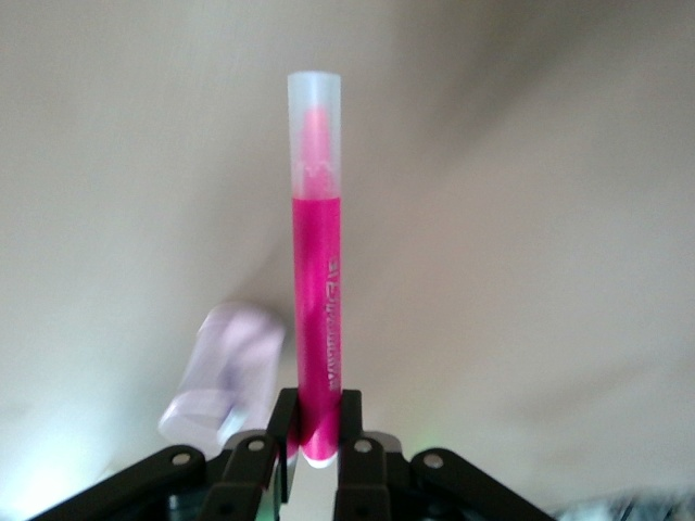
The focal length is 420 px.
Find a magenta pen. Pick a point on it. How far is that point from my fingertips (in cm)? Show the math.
Where the fingertips would meet: pixel (322, 415), depth: about 16.4 cm
Magenta pen: pixel (312, 91), depth: about 11.5 cm
Ahead = object depth - fingertip depth = 11.5 - 16.4 = -4.9 cm
Right of the fingertips: about 0.0 cm
Down from the fingertips: about -10.7 cm
Distance = sqrt(ahead^2 + right^2 + down^2) = sqrt((-4.9)^2 + 0.0^2 + (-10.7)^2) = 11.8 cm
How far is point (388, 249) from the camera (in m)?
0.35
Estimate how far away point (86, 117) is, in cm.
28.2
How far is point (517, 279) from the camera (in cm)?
36.3
